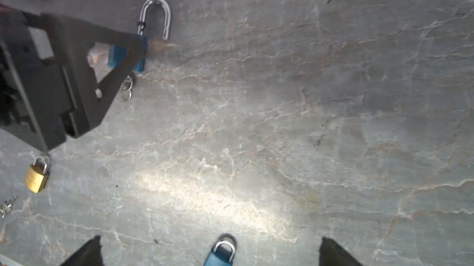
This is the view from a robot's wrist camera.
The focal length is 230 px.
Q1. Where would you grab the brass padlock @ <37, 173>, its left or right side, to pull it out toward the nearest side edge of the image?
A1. Left

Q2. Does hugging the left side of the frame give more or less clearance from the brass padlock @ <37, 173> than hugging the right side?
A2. Less

